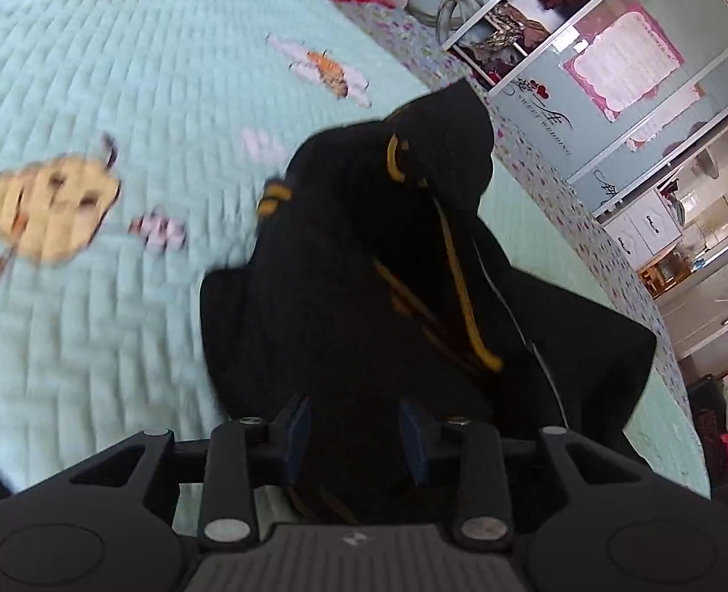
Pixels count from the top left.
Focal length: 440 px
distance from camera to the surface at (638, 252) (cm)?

around 229.2 centimeters

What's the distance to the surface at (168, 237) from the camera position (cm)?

around 23.7 centimeters

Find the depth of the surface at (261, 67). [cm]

around 43.0 centimeters

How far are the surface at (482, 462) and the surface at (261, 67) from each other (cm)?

around 47.6 centimeters

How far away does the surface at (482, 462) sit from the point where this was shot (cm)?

around 7.9 centimeters

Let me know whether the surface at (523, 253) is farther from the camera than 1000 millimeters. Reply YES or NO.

NO

